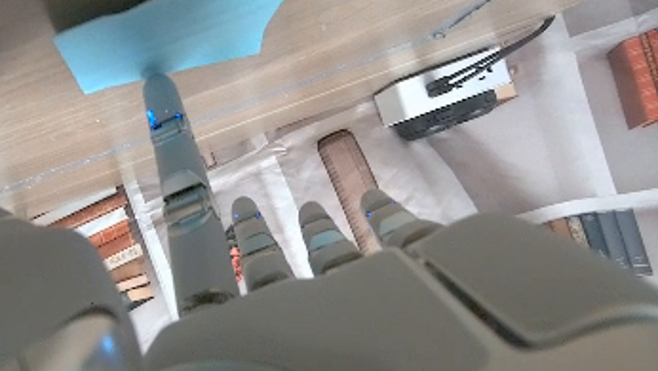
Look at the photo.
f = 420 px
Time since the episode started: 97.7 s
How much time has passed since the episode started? 97.7 seconds
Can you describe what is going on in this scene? A grey robot hand reaches out with one finger touching a piece of light-blue paper on a wooden surface. Behind it are pale, crinkled-looking surfaces, a white and black device with a dark cable, and what look like rows of books on either side.
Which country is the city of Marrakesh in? Marrakesh is in Morocco.
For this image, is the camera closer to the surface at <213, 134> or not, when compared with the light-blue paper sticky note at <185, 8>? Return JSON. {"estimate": false}
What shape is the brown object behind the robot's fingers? Long with a rounded end
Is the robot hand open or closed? The hand is open, with its fingers extended.
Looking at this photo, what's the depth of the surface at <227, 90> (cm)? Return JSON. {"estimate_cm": 25.1}
